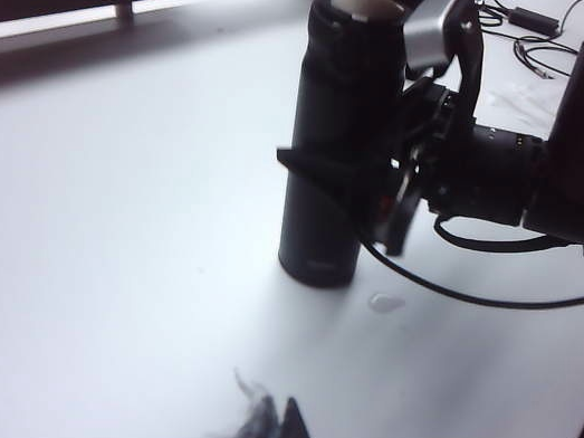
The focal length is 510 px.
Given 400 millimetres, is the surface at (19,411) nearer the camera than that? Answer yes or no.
Yes.
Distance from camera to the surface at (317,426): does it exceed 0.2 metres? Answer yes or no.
Yes.
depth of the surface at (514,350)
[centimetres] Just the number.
37.2
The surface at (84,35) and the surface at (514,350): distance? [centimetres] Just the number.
60.5
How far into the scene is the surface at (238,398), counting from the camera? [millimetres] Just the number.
318
